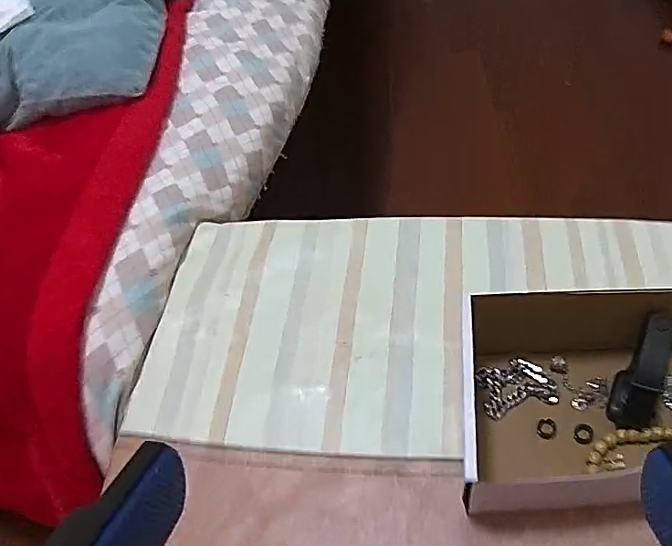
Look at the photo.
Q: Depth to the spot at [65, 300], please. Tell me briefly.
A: Somewhere near 41 cm.
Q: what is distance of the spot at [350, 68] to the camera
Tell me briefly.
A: Approximately 151 cm.
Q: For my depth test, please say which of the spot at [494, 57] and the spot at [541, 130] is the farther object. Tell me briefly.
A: The spot at [494, 57].
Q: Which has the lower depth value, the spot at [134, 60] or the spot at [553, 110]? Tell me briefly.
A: The spot at [134, 60] is the nearer one.
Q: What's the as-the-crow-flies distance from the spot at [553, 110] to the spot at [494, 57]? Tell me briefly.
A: Roughly 29 cm.
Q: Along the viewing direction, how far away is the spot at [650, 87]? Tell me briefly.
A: Close to 129 cm.
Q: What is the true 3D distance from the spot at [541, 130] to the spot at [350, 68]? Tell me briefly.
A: Somewhere around 58 cm.
